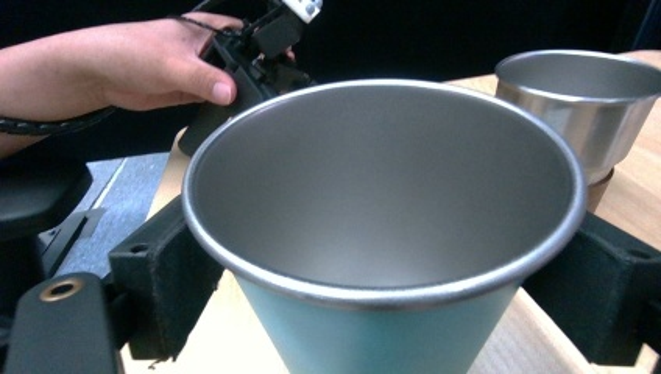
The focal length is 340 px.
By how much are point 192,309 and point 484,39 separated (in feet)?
4.25

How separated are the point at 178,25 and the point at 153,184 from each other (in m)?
1.25

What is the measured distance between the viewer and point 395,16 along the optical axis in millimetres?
1045

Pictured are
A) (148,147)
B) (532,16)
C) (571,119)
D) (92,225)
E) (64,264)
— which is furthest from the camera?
(148,147)

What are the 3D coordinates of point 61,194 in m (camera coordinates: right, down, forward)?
(-0.212, 0.006, 0.265)

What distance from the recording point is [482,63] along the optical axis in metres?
1.18

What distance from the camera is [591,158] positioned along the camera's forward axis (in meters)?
0.17

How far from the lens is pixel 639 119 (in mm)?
160

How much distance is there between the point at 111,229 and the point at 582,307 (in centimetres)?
134.3

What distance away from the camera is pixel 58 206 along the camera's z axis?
260mm

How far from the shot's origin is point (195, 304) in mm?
76

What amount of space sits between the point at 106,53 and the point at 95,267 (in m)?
1.01

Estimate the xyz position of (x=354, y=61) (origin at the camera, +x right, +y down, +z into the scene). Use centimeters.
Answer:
(8.2, -41.4, 111.9)

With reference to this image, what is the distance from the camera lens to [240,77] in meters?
0.23

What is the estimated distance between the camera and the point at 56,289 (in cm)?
5.9

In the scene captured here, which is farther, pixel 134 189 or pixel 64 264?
pixel 134 189

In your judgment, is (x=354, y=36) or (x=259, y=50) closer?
(x=259, y=50)
